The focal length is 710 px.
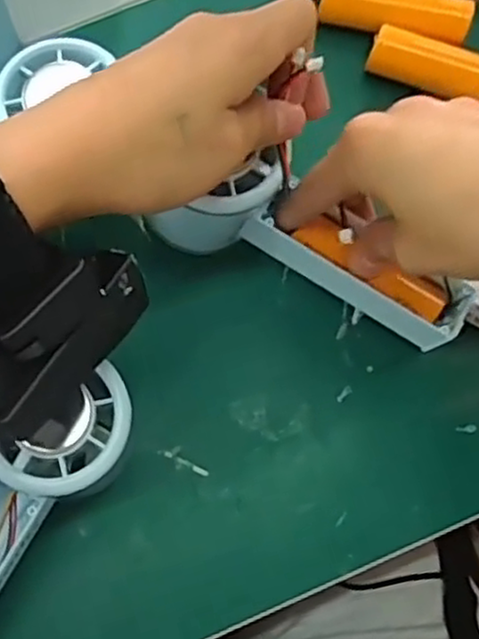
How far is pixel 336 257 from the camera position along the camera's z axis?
310mm

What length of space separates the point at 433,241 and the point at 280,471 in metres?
0.12

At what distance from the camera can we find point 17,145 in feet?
0.68

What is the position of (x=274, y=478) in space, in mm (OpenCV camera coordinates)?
(14, 70, 311)

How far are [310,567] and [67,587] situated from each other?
104 millimetres

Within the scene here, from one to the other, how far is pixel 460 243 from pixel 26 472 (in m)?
0.17

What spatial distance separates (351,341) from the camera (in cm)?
33.4

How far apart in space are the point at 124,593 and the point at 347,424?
0.12m

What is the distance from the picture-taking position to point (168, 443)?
1.019 ft

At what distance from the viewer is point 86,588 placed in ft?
0.95

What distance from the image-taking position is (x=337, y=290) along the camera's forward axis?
33.7 centimetres

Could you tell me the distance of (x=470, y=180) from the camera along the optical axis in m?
0.23

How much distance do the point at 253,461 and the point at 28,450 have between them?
105mm

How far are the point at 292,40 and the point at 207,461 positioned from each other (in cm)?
17.0

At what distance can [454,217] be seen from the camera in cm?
23.7

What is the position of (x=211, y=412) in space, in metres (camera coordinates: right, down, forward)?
(-0.014, 0.042, 0.317)

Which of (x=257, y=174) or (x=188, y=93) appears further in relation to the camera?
(x=257, y=174)

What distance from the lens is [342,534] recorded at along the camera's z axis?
12.10 inches

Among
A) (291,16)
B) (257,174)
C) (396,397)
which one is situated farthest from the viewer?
(396,397)

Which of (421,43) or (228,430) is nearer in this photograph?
(228,430)

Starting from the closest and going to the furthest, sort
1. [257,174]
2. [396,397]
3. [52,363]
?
[52,363], [257,174], [396,397]

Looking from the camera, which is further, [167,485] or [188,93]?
[167,485]

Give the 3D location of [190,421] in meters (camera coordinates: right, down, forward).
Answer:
(-0.023, 0.046, 0.315)
